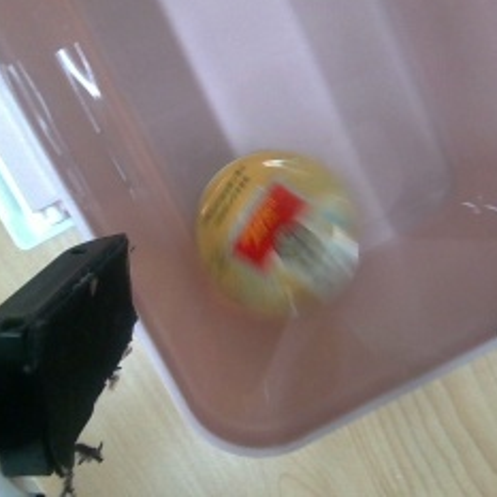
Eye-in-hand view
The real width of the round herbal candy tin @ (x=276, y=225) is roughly 7.9 centimetres.
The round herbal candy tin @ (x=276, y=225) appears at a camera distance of 22.2 centimetres.
